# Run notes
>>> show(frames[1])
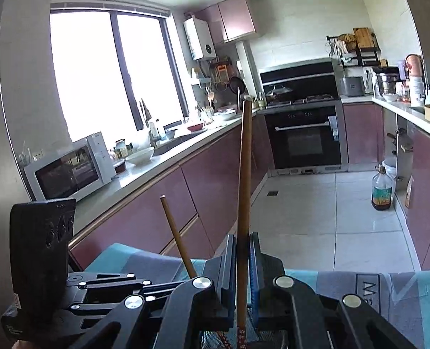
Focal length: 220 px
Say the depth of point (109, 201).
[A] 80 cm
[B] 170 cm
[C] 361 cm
A
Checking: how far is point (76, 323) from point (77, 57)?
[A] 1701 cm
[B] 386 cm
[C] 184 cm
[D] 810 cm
C
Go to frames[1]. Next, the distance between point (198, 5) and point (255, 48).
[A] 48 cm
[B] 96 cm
B
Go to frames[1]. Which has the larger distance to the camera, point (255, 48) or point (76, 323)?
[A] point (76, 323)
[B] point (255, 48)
B
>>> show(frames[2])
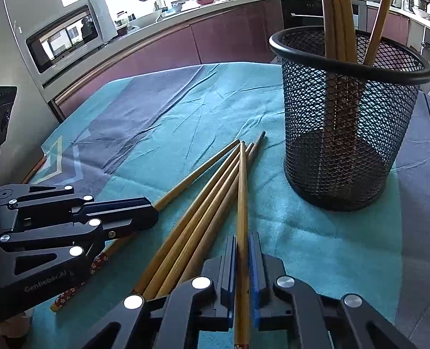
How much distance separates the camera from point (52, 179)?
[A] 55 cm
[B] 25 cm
B
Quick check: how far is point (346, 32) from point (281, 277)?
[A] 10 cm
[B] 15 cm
B
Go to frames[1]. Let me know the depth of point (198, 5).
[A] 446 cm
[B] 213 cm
B
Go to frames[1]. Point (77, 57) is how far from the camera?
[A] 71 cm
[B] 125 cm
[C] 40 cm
B
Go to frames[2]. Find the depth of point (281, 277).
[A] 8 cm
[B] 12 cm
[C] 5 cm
A
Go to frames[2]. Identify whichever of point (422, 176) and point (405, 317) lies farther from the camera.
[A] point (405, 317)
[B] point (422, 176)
B
